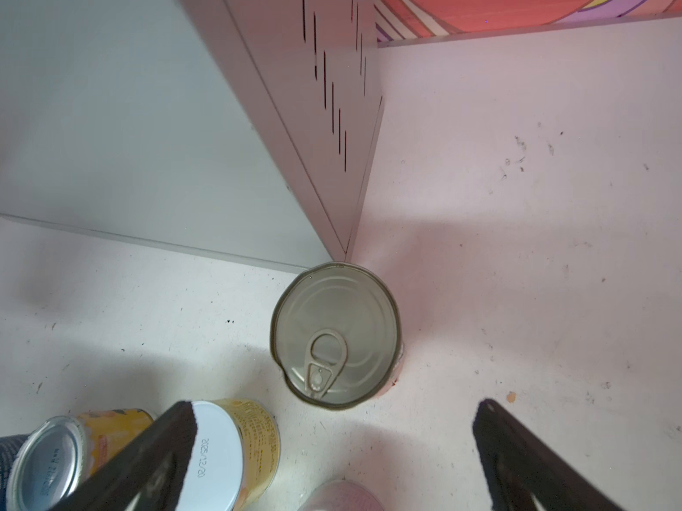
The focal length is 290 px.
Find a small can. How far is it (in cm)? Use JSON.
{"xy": [335, 324], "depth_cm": 16.4}
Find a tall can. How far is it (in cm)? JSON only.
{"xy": [347, 493], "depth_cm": 19.9}
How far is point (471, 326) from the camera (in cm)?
24.2
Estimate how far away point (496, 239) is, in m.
0.264
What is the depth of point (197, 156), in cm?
14.2
